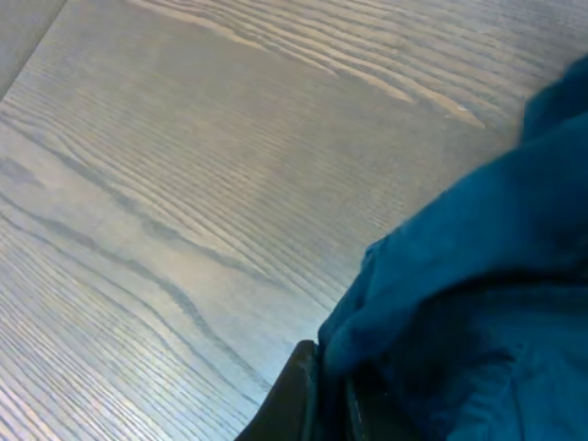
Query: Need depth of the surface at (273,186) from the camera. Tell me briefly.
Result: I'd say 0.344 meters.
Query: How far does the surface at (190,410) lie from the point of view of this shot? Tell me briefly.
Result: Depth: 0.322 meters.
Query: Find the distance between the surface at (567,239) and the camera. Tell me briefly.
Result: It's about 0.214 meters away.
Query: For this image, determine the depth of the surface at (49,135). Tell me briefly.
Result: The surface at (49,135) sits about 0.455 meters away.
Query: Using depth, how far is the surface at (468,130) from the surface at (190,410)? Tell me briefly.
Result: About 0.310 meters apart.
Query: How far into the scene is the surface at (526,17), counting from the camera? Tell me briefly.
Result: It's 0.301 meters away.
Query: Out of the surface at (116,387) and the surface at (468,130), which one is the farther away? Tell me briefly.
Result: Farther: the surface at (116,387)
